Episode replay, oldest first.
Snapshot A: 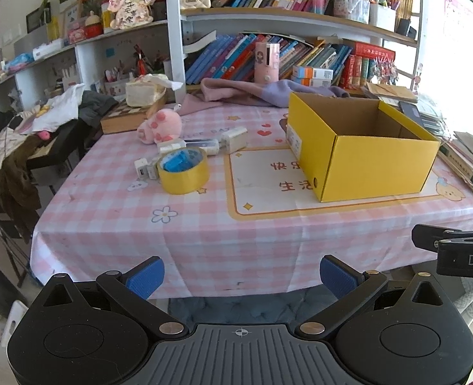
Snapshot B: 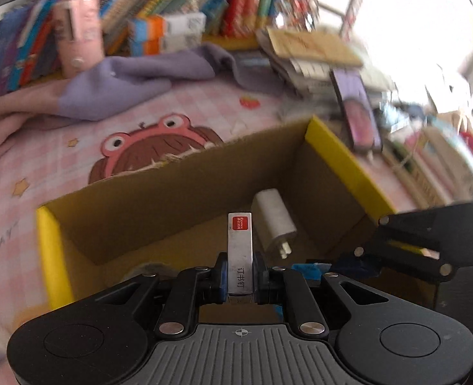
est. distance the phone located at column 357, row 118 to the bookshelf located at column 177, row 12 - 412 mm.
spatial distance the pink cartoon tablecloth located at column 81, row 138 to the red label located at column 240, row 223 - 312 mm.
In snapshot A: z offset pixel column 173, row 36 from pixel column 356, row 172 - 305 mm.
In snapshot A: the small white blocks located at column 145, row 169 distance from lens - 419 mm.
